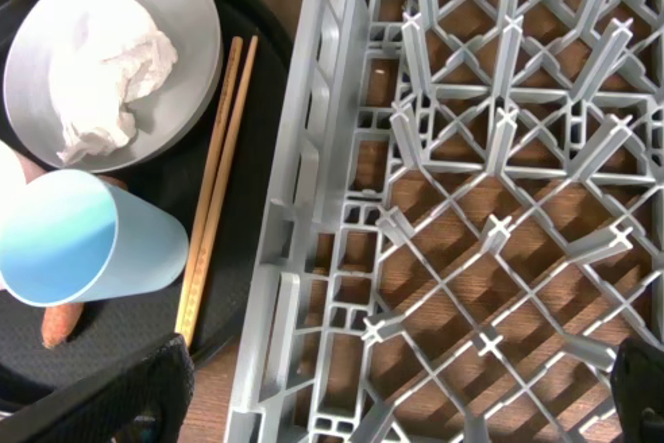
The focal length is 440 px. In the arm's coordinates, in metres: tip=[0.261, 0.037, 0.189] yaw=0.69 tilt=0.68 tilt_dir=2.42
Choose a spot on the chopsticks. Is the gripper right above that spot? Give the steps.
Chopsticks: at (217, 172)
Where the gripper would land: (436, 325)
Error right in the picture ≈ -0.164 m
Error up in the picture ≈ 0.111 m
Picture right, in the arm's axes = (cos(yaw), sin(yaw)) = (cos(0.69), sin(0.69)) = (0.771, 0.637)
Picture up, in the arm's axes = (-sin(yaw), cos(yaw)) = (-0.637, 0.771)
Move = error right × picture right + error up × picture up = -0.164 × (0.771, 0.637) + 0.111 × (-0.637, 0.771) = (-0.197, -0.019) m
Target = tip + move = (0.261, 0.037) + (-0.197, -0.019) = (0.064, 0.018) m
Length of the move = √((-0.197)² + (-0.019)²) = 0.198 m
Lined up (within 0.02 m)? 0.198 ≥ 0.02, so no
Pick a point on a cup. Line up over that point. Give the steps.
Cup: at (84, 249)
Where the gripper would land: (436, 325)
Error right in the picture ≈ -0.239 m
Error up in the picture ≈ 0.048 m
Picture right, in the arm's axes = (cos(yaw), sin(yaw)) = (cos(0.69), sin(0.69)) = (0.771, 0.637)
Picture up, in the arm's axes = (-sin(yaw), cos(yaw)) = (-0.637, 0.771)
Move = error right × picture right + error up × picture up = -0.239 × (0.771, 0.637) + 0.048 × (-0.637, 0.771) = (-0.215, -0.115) m
Target = tip + move = (0.261, 0.037) + (-0.215, -0.115) = (0.046, -0.078) m
Length of the move = √((-0.215)² + (-0.115)²) = 0.244 m
Lined up already (within 0.02 m)? 0.244 ≥ 0.02, so no
